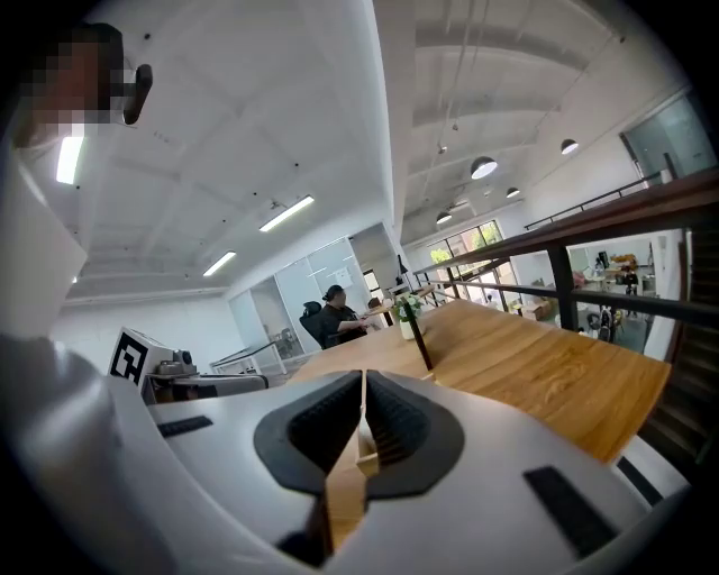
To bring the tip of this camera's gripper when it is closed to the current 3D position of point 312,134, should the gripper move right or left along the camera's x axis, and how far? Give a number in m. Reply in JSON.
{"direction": "left", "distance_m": 0.868}

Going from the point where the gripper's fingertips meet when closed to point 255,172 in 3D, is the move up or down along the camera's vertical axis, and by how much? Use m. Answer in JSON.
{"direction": "up", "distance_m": 2.318}

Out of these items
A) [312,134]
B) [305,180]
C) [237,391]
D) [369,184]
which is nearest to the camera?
[237,391]

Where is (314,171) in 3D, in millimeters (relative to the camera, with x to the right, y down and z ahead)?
(-1038, -2492, 3095)

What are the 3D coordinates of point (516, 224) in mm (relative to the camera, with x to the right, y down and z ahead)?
(5491, -2325, 4625)

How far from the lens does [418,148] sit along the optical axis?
3.114m

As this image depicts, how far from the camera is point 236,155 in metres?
2.060

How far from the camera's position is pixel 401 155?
1.490 meters

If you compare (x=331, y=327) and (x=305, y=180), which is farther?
(x=305, y=180)

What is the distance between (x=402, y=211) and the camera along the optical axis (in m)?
3.129

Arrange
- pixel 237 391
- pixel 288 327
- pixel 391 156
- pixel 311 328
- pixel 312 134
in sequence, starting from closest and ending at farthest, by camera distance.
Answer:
1. pixel 237 391
2. pixel 391 156
3. pixel 311 328
4. pixel 312 134
5. pixel 288 327

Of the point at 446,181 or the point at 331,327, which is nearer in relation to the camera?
the point at 331,327

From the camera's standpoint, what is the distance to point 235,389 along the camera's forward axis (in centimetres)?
13.8

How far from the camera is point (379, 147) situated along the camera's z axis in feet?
6.286

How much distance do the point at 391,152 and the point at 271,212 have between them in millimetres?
3507

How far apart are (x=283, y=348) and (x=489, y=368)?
526.0 centimetres

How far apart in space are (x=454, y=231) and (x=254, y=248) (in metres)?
6.733

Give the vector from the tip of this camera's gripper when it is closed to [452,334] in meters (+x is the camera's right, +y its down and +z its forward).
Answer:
(0.350, 0.122, 0.491)

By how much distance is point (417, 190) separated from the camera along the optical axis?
4.896 meters

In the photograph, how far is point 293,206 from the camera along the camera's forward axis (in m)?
2.792

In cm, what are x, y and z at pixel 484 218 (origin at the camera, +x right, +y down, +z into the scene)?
(436.3, -252.6, 505.6)

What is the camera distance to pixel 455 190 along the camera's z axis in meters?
5.253

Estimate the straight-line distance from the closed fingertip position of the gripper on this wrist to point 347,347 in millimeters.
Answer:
929

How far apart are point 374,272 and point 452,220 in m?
3.465

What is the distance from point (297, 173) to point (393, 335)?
373.5 centimetres

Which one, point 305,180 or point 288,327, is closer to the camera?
point 305,180

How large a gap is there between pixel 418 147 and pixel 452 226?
3222 mm
